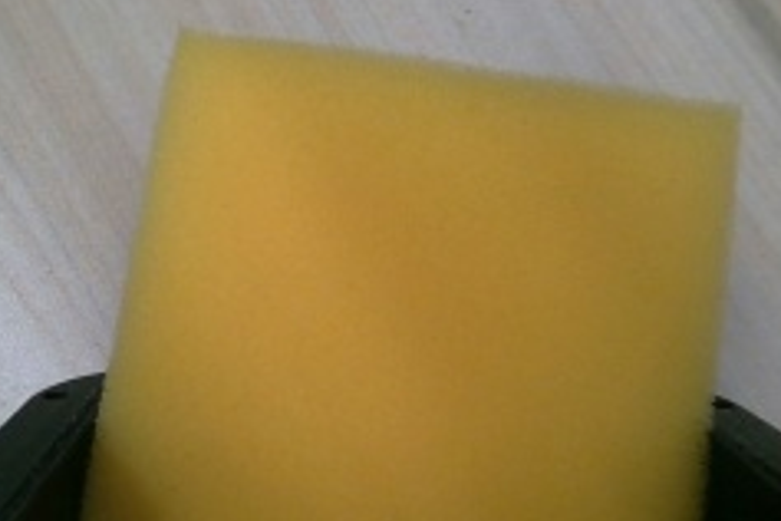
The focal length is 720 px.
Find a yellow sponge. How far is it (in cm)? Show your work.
Location: (413, 413)
Endpoints: (107, 394), (704, 449)
Size in the image = √((704 − 107)² + (449 − 394)²) = 600 px
Real size ≈ 6.3 cm
Depth = focal length × real size ÷ size in the image = 720 × 6.3 ÷ 600 = 7.6 cm
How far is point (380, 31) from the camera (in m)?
0.13
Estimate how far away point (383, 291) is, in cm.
7.3
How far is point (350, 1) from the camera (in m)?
0.14
